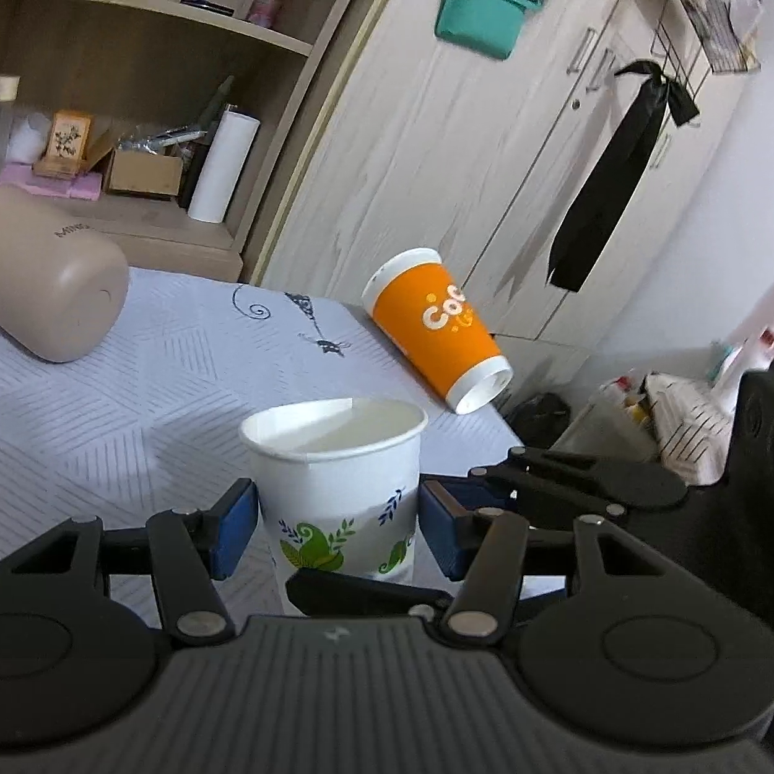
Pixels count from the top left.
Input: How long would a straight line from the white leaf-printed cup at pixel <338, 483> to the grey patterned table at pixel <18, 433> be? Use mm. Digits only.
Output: 166
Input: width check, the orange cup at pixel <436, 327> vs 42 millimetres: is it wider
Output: yes
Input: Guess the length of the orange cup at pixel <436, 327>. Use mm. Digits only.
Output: 152
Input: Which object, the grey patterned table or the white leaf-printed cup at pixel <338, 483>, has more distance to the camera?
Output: grey patterned table
